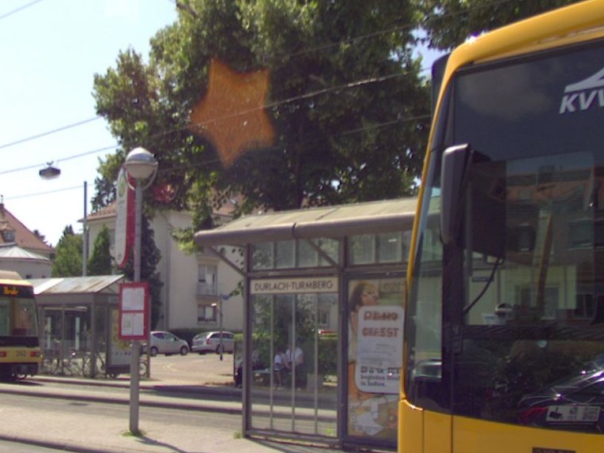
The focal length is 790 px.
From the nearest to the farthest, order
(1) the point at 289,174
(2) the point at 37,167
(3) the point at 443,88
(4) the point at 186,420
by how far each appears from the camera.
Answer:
(3) the point at 443,88 → (4) the point at 186,420 → (2) the point at 37,167 → (1) the point at 289,174

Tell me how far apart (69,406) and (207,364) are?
21.6m

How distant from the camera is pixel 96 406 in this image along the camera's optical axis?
1404 cm

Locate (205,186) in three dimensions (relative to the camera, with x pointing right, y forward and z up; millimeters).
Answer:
(-3140, 25342, 1221)

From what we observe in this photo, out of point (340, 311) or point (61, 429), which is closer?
point (340, 311)

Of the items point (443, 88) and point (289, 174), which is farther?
point (289, 174)

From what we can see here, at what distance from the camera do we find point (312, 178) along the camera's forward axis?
21.1m

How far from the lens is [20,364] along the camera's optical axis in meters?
20.6

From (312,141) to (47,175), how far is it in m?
7.01

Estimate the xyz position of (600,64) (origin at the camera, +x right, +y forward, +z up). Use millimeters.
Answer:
(1310, 3895, 694)

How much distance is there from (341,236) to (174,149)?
15.1m

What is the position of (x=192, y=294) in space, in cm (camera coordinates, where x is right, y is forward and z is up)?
(-823, 5813, -486)

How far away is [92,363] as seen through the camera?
2311 centimetres

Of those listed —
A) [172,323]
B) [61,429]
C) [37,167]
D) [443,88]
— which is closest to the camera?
[443,88]

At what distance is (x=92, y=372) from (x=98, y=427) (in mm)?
13615

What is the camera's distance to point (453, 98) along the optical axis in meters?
4.45

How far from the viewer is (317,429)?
11.1 metres

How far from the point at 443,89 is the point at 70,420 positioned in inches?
323

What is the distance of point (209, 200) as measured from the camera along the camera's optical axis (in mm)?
22447

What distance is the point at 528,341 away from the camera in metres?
3.95

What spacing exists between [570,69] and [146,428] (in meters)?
7.58

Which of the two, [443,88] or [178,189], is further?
[178,189]

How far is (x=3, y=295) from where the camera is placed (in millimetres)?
21393
